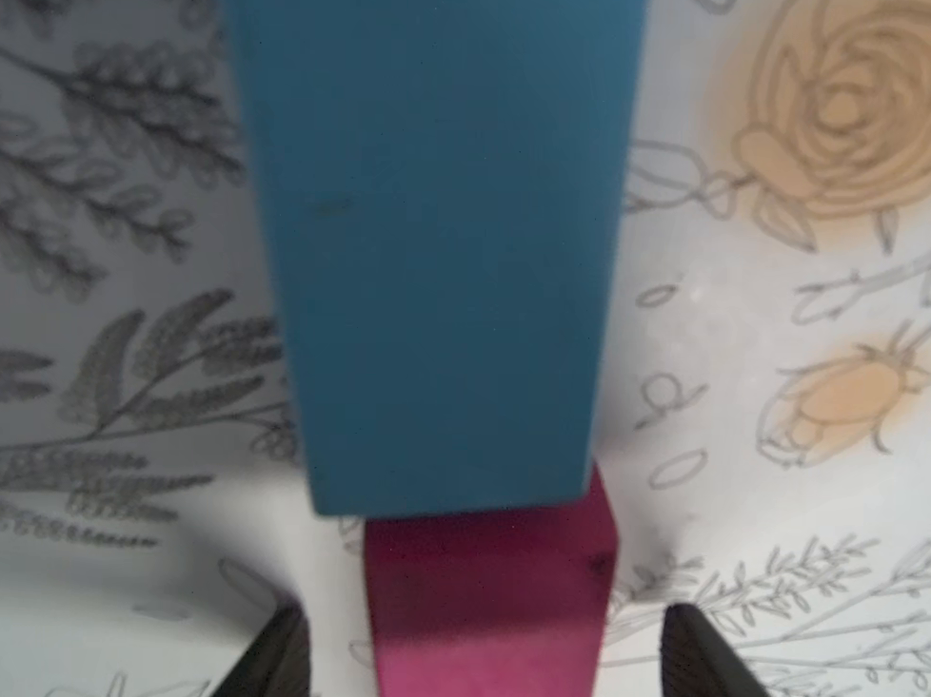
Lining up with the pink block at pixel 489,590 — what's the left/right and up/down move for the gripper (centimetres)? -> right 0.1 cm, up 2.8 cm
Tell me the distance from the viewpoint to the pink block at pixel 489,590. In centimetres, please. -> 7.0 cm
